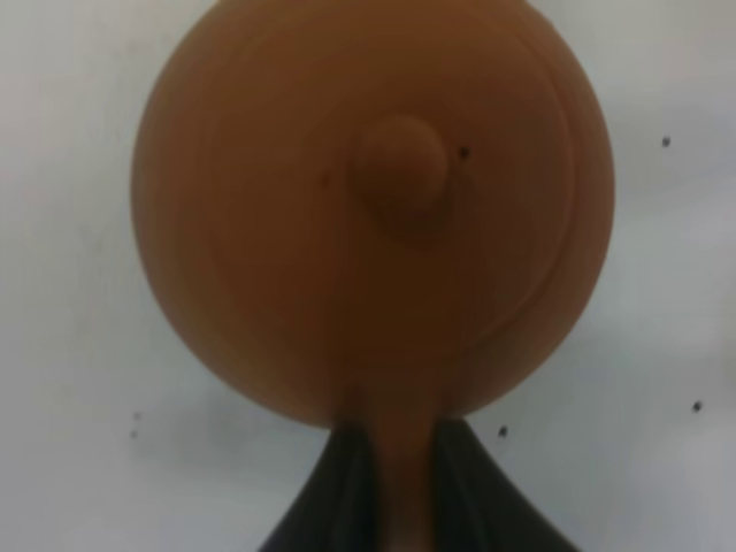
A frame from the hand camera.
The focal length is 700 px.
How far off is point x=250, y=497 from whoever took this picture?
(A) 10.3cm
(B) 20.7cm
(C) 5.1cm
(B)
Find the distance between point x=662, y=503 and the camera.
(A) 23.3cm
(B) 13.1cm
(A)
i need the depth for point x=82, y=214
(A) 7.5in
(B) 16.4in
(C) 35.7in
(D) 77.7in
(A)
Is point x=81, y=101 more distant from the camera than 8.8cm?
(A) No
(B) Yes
(B)
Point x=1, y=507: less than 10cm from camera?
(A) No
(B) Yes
(A)
